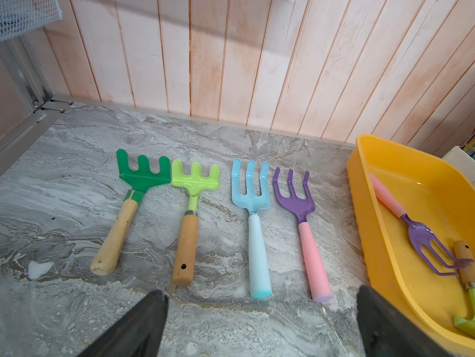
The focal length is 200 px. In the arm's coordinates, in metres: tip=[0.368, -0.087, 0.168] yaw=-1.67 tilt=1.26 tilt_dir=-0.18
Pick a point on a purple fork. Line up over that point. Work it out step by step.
Purple fork: pixel (424, 237)
Going straight down, the gripper lands at: (226, 348)
Gap right in the image ≈ 0.324 m
Gap up in the image ≈ 0.148 m
Image right, in the arm's axes = (cos(yaw), sin(yaw)) = (cos(-1.67), sin(-1.67)) = (-0.099, -0.995)
Image up, in the arm's axes = (-sin(yaw), cos(yaw)) = (0.995, -0.099)
Move = gap right * image right + gap up * image up = 0.324 * (-0.099, -0.995) + 0.148 * (0.995, -0.099) = (0.115, -0.337) m
Goal = tip + move = (0.368, -0.087) + (0.115, -0.337) = (0.483, -0.424) m
Length of the move = sqrt(0.115^2 + (-0.337)^2) = 0.356 m
Lined up before the move (within 0.02 m)? 0.356 >= 0.02, so no
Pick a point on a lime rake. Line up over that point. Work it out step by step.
Lime rake: pixel (474, 296)
Going straight down, the gripper lands at: (226, 348)
Gap right in the image ≈ 0.355 m
Gap up in the image ≈ 0.064 m
Image right, in the arm's axes = (cos(yaw), sin(yaw)) = (cos(-1.67), sin(-1.67)) = (-0.099, -0.995)
Image up, in the arm's axes = (-sin(yaw), cos(yaw)) = (0.995, -0.099)
Move = gap right * image right + gap up * image up = 0.355 * (-0.099, -0.995) + 0.064 * (0.995, -0.099) = (0.029, -0.360) m
Goal = tip + move = (0.368, -0.087) + (0.029, -0.360) = (0.397, -0.447) m
Length of the move = sqrt(0.029^2 + (-0.360)^2) = 0.361 m
Lined up before the move (within 0.02 m)? 0.361 >= 0.02, so no
